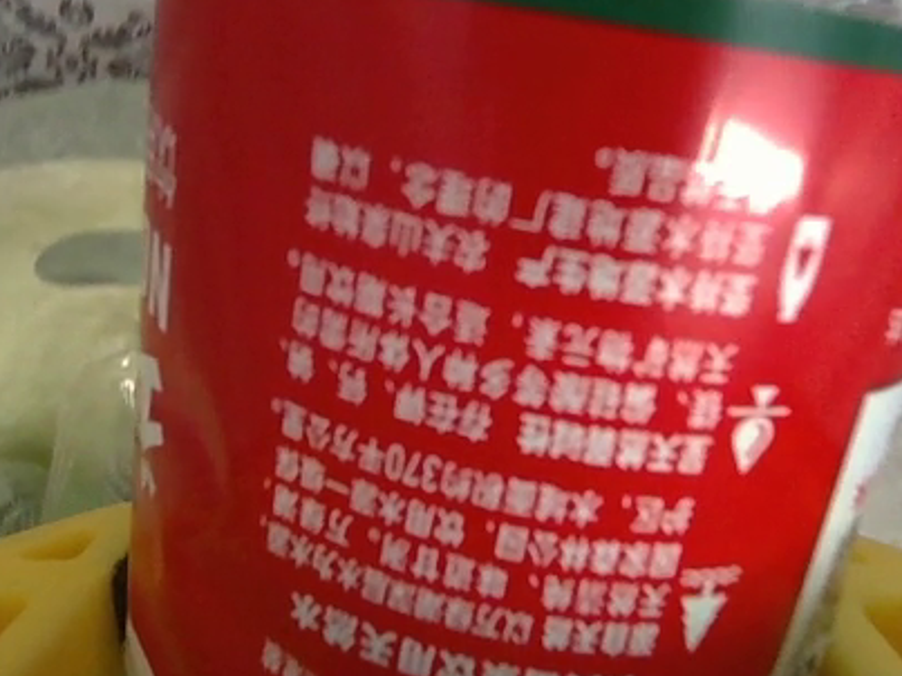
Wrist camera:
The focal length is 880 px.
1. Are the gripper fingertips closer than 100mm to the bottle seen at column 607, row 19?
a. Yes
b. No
a. Yes
